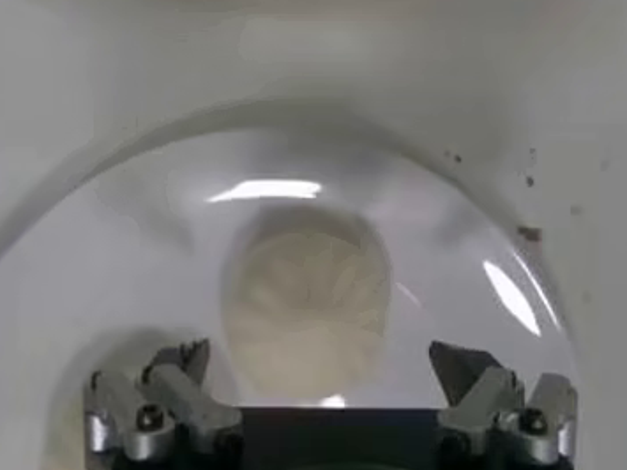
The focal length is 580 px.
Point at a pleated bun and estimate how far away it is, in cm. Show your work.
Position in the image: (308, 292)
Opposite edges: (222, 296), (387, 311)
Span in pixels = sqrt((387 - 222)^2 + (311 - 296)^2) = 166 px
Actual span: about 8.6 cm
Depth = focal length * actual span / span in pixels = 580 * 8.6 / 166 = 30.0 cm
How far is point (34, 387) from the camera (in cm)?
27.1
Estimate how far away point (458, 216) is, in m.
0.307
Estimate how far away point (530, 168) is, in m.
0.325
